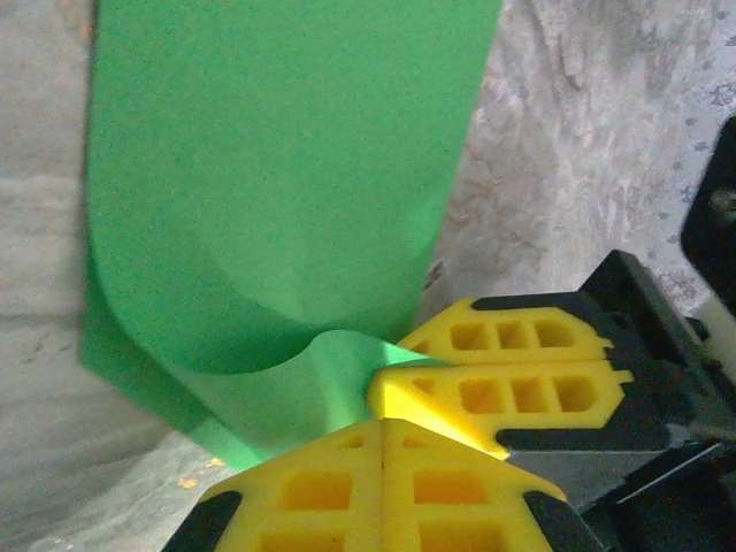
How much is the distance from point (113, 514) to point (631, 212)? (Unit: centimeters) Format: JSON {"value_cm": 41.0}
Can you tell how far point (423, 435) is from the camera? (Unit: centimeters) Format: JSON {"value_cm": 8.2}
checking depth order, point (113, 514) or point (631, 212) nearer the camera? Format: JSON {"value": "point (113, 514)"}
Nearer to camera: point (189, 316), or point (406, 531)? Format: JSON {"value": "point (406, 531)"}
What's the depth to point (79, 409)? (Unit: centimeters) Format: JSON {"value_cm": 7.2}
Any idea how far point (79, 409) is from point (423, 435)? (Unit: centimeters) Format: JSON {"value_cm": 5.8}
